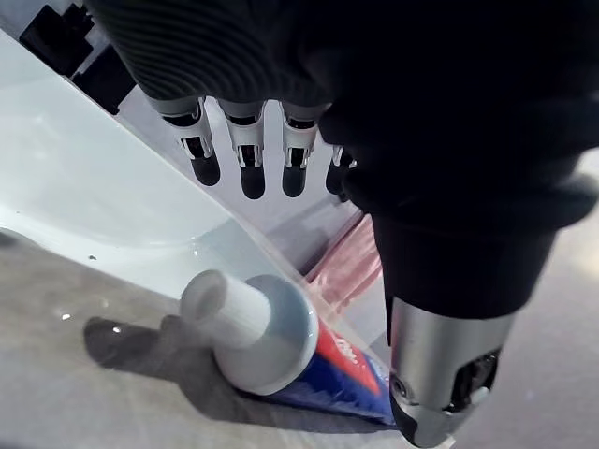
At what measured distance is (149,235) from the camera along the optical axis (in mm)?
328

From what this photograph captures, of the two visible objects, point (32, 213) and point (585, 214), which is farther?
point (32, 213)

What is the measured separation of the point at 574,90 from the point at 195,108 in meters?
0.114

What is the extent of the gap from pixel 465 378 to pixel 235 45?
0.141m

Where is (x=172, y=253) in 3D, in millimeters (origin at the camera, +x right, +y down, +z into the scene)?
(-162, 23, 341)

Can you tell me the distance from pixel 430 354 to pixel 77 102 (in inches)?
13.29

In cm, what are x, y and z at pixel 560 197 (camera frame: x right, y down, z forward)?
(5.8, -0.8, 6.6)

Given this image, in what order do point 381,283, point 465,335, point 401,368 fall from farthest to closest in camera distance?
1. point 381,283
2. point 401,368
3. point 465,335

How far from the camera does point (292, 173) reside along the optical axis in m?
0.184

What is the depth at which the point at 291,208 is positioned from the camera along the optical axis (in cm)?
67.0

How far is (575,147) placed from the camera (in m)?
0.060

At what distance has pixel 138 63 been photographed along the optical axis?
0.235ft

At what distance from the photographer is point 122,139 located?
287mm

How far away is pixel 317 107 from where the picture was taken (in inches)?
3.42

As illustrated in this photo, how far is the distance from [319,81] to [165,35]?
0.034m

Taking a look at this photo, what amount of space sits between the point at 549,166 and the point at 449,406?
0.374 ft

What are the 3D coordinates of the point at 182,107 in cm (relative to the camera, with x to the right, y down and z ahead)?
(-4.5, -4.6, 10.3)

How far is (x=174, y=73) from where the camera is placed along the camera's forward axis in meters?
0.074

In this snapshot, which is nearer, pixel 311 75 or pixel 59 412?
pixel 311 75

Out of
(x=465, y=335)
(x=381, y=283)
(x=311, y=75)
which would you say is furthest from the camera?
(x=381, y=283)

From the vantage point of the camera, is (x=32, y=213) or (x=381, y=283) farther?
(x=381, y=283)

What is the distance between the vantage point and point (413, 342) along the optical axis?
0.113 m

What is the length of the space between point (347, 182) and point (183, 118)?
8.0 centimetres
